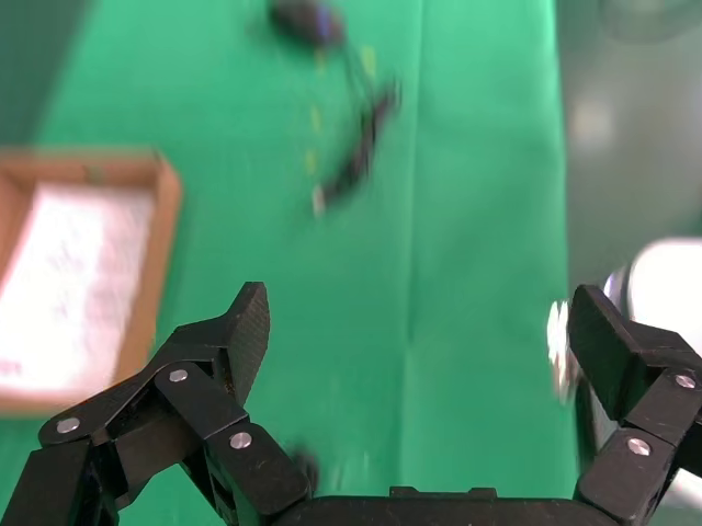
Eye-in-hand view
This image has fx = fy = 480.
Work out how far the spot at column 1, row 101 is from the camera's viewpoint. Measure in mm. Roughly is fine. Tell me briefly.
I'd say 542 mm.
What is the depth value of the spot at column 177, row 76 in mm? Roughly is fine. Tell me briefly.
535 mm, roughly.
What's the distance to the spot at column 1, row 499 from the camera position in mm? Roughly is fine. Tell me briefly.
392 mm or so.
